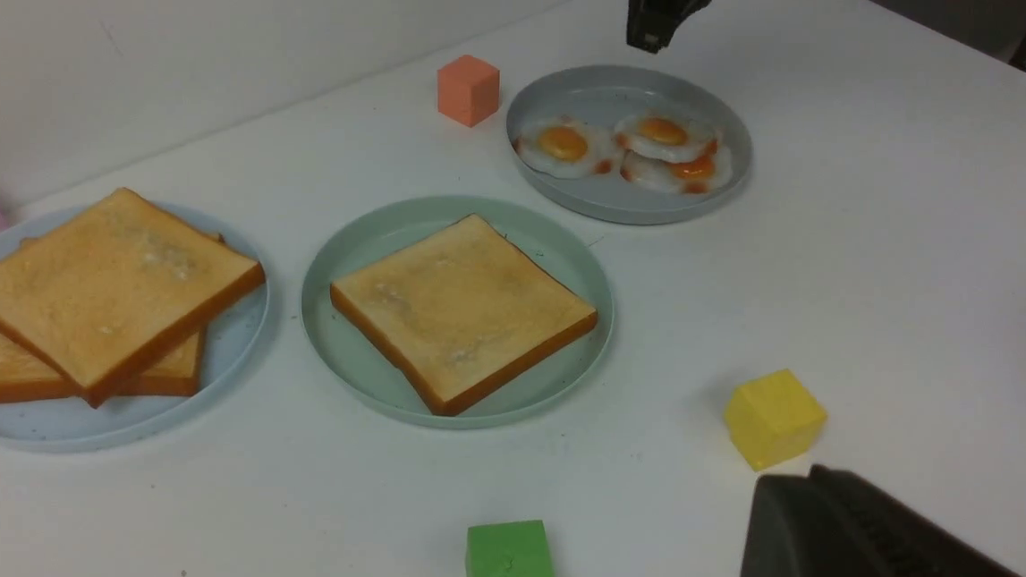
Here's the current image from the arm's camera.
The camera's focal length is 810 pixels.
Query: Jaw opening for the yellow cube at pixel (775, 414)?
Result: around 1.8 inches
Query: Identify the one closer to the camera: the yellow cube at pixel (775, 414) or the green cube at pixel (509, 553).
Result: the green cube
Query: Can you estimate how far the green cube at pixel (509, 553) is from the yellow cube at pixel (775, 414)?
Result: around 6.3 inches
